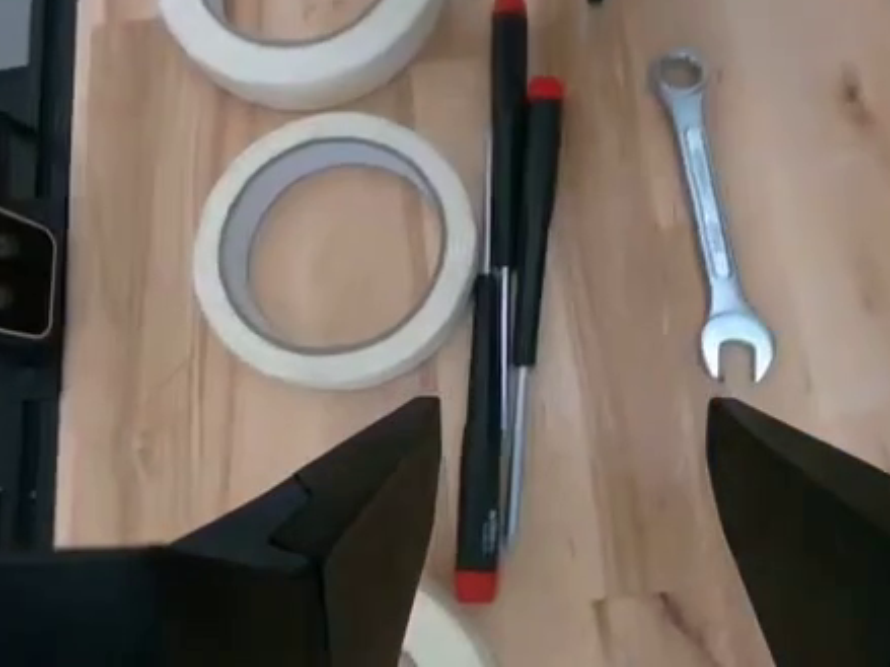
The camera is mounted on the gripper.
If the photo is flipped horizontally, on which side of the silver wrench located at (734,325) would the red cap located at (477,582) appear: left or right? right
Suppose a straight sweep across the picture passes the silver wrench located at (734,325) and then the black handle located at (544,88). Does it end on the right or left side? left
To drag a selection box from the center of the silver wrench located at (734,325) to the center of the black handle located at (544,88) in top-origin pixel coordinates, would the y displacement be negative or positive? negative
